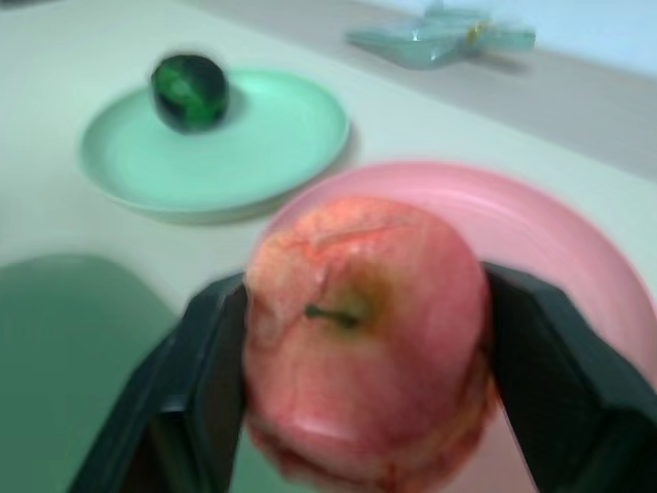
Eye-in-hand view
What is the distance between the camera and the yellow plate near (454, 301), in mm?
Yellow plate not found
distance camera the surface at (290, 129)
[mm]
329 mm
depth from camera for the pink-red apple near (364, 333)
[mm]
78 mm
